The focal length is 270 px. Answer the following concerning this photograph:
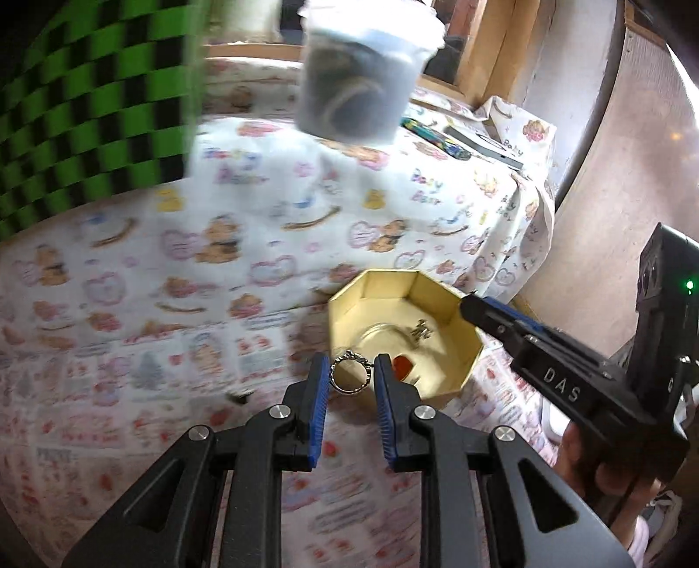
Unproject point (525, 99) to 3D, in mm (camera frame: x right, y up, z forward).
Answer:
(263, 285, 254)

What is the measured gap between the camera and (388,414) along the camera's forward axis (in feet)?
0.28

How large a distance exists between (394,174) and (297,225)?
0.07 m

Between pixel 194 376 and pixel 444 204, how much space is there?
23.8 cm

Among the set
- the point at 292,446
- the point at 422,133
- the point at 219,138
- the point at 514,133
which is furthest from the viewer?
the point at 514,133

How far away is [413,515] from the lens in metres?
0.14

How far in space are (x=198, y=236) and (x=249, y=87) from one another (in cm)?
14.0

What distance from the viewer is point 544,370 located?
0.288 ft

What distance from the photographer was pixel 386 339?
0.23m

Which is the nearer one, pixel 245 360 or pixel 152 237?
pixel 152 237

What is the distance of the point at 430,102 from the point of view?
0.23 metres

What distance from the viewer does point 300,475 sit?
0.14 meters

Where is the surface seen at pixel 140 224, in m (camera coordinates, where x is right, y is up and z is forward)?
(-0.119, 0.039, 0.117)

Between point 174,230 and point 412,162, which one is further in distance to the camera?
point 412,162

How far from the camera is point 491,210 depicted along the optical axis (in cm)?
23.7

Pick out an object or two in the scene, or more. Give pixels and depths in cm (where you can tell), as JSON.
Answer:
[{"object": "green checkered box", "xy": [88, 131]}, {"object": "gold octagonal box", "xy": [463, 363]}, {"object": "silver ring", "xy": [337, 382]}, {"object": "silver charm", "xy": [420, 333], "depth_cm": 23.1}]

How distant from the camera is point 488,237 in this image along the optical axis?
0.928 ft

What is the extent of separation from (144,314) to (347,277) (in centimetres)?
17.8
